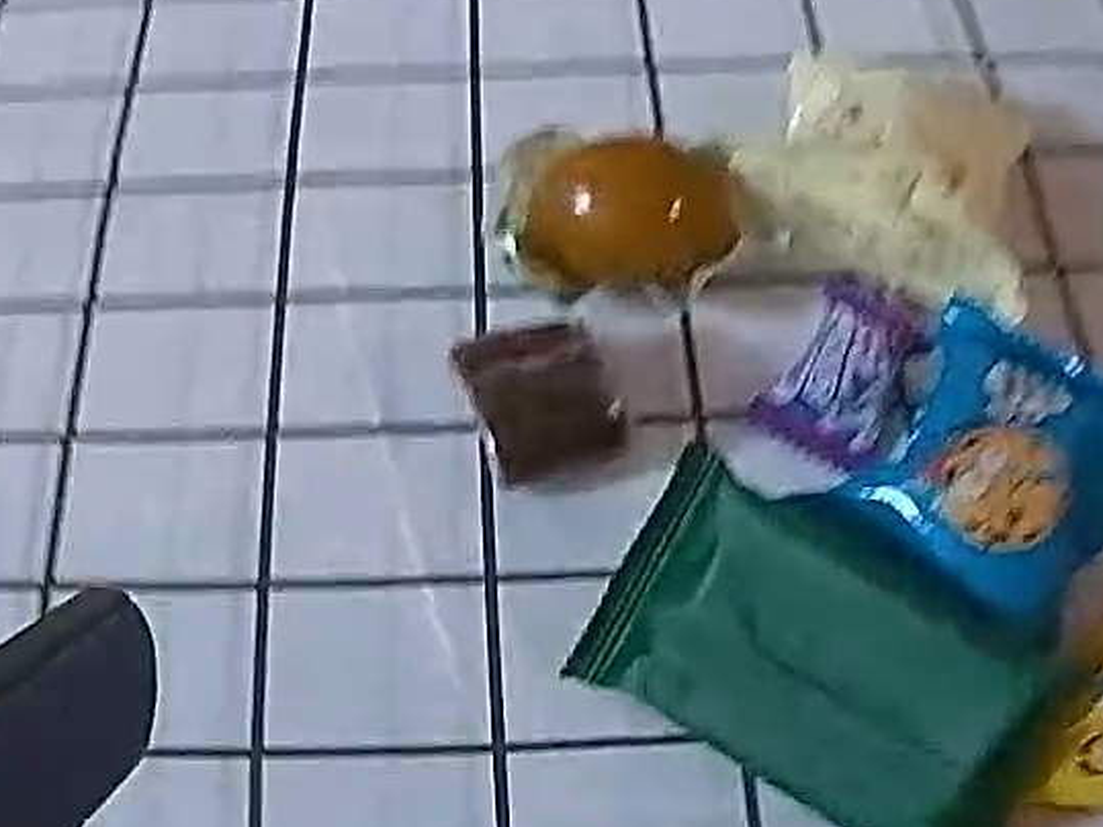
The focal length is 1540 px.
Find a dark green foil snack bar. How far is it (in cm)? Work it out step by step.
Pixel: (760, 623)
Endpoints: (630, 550), (1020, 779)
Apparent span = sqrt((1020 - 630)^2 + (779 - 550)^2) = 452 px
Real span: about 8.6 cm
Distance from the camera = focal length * real span / apparent span = 1540 * 8.6 / 452 = 29.3 cm
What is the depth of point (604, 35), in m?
0.43
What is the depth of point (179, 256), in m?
0.37
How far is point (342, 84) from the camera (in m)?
0.41
